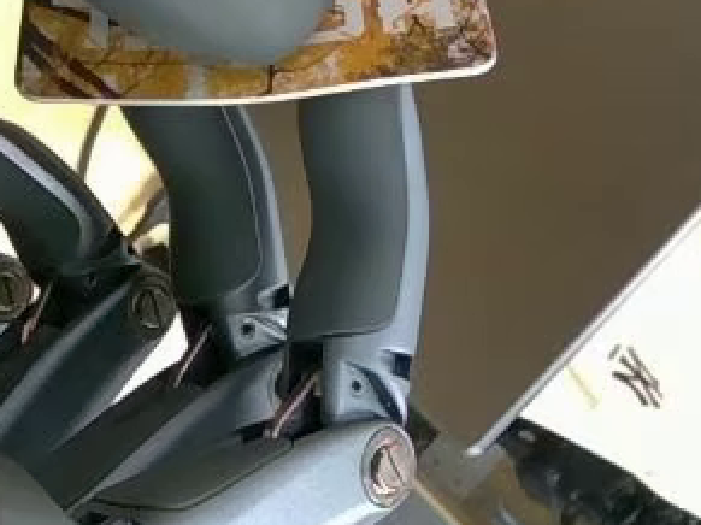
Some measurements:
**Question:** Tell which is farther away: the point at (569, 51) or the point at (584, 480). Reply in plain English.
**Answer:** Comparing how far the point at (569, 51) and the point at (584, 480) are from the camera, the farther is the point at (584, 480).

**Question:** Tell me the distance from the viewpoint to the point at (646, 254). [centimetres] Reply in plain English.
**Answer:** The distance between the lens and the point at (646, 254) is 32.5 cm.

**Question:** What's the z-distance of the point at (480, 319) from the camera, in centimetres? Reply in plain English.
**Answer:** The point at (480, 319) has a depth from the camera of 34.4 cm.

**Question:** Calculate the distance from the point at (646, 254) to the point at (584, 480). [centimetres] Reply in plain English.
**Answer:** The actual distance between the point at (646, 254) and the point at (584, 480) is close to 206.2 cm.

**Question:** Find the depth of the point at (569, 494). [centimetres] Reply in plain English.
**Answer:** The point at (569, 494) is at a depth of 227.4 cm.

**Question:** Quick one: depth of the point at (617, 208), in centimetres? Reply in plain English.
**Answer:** From where the picture was taken, the point at (617, 208) is about 33.9 cm away.

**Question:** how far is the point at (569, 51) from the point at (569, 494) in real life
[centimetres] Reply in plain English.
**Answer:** distance from the point at (569, 494) to the point at (569, 51) is roughly 201.3 cm

